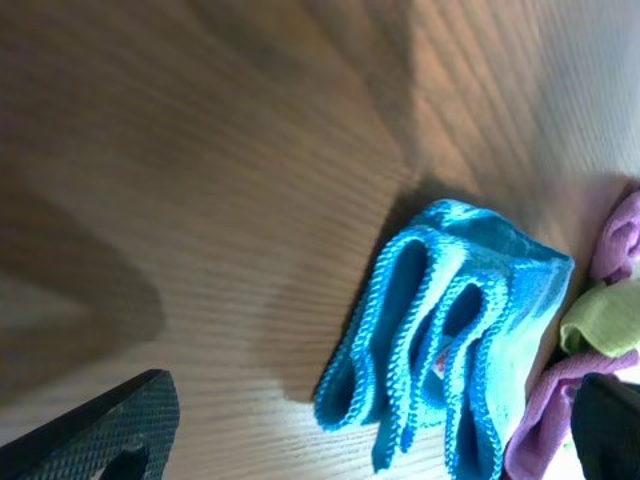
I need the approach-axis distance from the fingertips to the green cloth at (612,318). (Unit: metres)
0.287 metres.
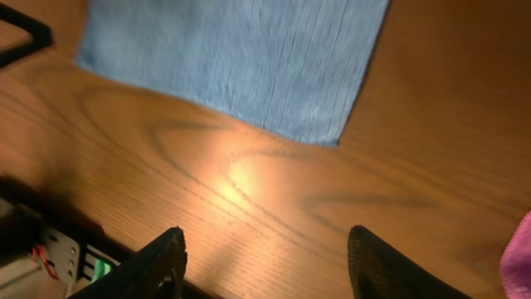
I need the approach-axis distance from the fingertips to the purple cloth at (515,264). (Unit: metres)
0.083 metres.
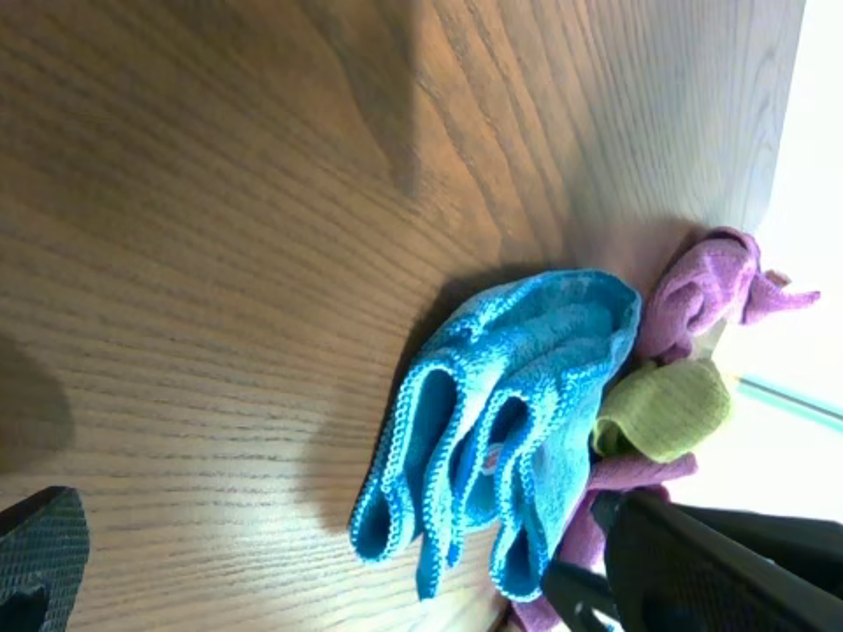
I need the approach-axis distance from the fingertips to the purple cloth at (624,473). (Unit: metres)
0.290 metres.
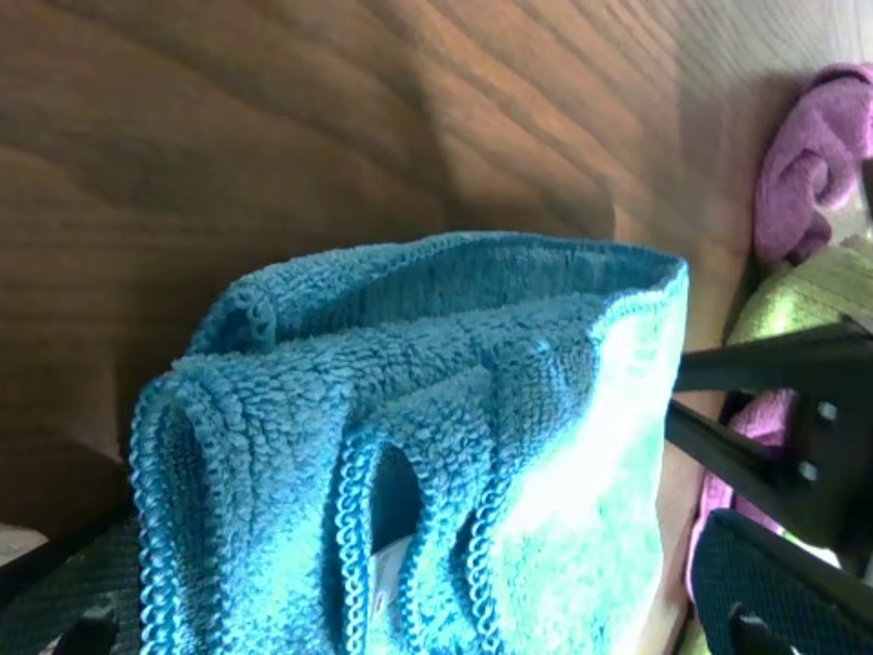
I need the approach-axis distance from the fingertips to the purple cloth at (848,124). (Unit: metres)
0.296 metres.
